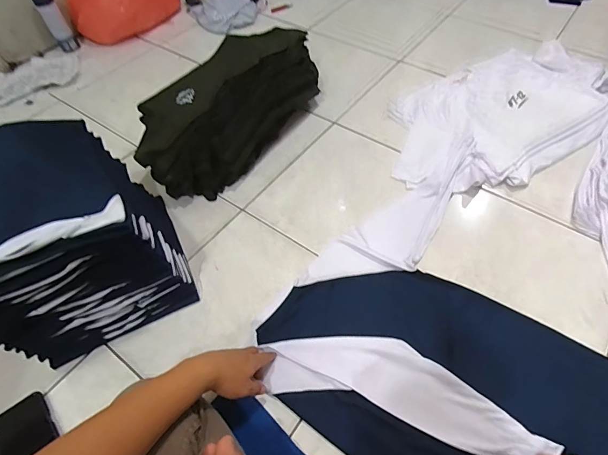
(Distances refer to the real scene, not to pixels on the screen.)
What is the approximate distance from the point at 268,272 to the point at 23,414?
1.661 ft

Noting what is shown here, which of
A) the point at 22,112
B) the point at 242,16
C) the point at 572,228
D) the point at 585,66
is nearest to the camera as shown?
the point at 572,228

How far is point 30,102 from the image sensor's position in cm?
139.1

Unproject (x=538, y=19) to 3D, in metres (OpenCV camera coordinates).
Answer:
(0.988, -0.878, 1.491)

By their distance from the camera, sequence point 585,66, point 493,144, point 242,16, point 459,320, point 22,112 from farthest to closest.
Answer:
point 242,16 > point 22,112 > point 585,66 > point 493,144 > point 459,320

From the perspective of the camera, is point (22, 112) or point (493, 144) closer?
point (493, 144)

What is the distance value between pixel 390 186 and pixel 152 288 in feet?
1.957

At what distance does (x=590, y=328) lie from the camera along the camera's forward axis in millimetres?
696

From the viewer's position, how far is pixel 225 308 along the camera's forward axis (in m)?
0.765

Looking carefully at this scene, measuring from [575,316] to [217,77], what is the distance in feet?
3.501

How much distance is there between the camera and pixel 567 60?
46.90 inches

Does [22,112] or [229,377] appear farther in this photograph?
[22,112]

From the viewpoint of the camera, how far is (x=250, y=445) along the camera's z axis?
0.620 m

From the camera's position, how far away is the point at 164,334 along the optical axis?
2.449 feet

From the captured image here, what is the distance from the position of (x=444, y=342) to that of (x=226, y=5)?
5.106 feet

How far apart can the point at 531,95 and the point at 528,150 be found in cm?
30.0

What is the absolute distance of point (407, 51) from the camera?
4.486 feet

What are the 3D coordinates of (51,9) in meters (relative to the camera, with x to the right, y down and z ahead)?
(-1.055, -0.915, 1.577)

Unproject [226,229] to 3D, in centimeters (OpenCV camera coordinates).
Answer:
(-18.9, 0.4, 89.4)

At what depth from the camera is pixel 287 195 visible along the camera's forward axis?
0.933 metres

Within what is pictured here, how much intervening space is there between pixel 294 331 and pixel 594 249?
699 mm

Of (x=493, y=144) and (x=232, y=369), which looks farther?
(x=493, y=144)

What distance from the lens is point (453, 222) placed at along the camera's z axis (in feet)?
2.835
